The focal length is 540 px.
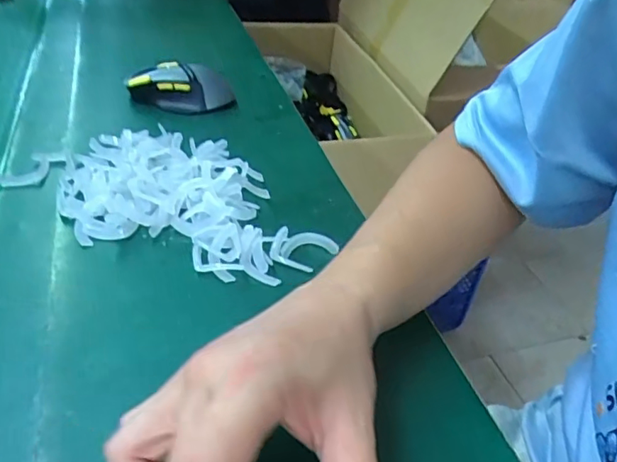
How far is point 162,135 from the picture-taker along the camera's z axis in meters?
0.550

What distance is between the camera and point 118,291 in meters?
0.380

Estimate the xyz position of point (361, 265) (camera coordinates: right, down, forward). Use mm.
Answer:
(31, 20, 314)

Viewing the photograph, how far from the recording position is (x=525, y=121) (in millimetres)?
331

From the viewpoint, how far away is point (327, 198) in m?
0.495

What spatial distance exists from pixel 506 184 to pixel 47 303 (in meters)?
0.315

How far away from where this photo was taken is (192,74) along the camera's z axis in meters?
0.631

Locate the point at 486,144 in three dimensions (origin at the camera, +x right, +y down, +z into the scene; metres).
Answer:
(0.119, -0.058, 0.362)

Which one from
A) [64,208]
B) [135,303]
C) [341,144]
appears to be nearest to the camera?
[135,303]

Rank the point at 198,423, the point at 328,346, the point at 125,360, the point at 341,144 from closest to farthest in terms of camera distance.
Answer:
the point at 198,423, the point at 328,346, the point at 125,360, the point at 341,144

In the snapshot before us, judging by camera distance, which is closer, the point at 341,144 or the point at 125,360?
the point at 125,360

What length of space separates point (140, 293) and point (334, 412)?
0.203 metres

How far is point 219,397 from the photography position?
20.9 cm

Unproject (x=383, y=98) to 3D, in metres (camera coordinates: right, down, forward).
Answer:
(0.176, -0.311, 1.273)

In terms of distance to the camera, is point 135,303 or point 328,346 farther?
point 135,303

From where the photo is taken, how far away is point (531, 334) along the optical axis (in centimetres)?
128.1

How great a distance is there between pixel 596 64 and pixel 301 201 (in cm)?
26.2

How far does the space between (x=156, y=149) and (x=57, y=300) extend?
0.631 ft

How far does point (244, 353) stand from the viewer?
0.225 m

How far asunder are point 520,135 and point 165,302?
10.29 inches

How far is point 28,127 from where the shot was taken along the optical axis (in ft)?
1.798

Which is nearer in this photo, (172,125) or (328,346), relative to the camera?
(328,346)

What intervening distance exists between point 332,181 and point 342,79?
2.288ft
